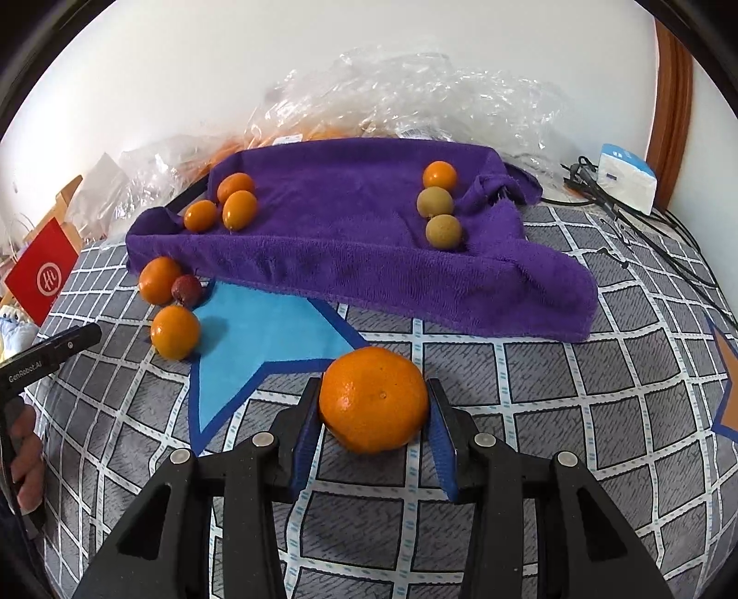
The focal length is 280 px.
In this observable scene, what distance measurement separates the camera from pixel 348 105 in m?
0.324

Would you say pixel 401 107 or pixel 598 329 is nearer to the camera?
pixel 598 329

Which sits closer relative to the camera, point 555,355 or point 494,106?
point 555,355

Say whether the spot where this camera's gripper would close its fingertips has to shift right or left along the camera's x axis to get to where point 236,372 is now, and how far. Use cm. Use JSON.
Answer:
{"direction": "left", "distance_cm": 7.6}

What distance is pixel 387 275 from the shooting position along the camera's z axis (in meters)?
0.142

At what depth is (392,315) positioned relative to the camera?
0.155 metres

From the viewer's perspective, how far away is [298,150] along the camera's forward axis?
294 mm

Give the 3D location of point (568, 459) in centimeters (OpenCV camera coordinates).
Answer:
(5.6, 4.2, 6.0)

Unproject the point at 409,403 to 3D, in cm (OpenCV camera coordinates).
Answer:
(1.2, 3.1, 9.4)

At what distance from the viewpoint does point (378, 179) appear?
26.1 cm

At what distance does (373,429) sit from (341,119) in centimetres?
39.8

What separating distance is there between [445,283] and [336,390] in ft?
0.239

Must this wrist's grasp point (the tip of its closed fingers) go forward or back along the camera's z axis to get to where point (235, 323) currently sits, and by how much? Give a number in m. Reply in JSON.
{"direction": "forward", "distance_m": 0.033}

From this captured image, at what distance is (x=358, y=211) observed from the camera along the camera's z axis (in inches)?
8.67

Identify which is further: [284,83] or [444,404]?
[284,83]

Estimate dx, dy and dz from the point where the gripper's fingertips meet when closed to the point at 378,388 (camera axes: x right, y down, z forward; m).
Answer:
(0.000, -0.011, -0.035)

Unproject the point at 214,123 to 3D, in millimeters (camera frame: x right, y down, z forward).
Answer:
(-306, -366, 391)

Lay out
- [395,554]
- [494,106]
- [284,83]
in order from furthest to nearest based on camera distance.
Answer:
[284,83] → [494,106] → [395,554]

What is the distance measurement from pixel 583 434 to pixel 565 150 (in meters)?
0.463

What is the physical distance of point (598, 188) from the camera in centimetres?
24.4

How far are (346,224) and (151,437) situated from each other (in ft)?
0.649

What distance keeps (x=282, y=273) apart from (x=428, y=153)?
0.205 metres

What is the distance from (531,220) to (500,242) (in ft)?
0.358

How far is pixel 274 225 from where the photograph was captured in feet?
0.723

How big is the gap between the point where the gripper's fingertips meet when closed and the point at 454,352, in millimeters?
43

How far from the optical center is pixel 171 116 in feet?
1.212

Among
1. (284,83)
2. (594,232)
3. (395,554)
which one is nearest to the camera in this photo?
(395,554)
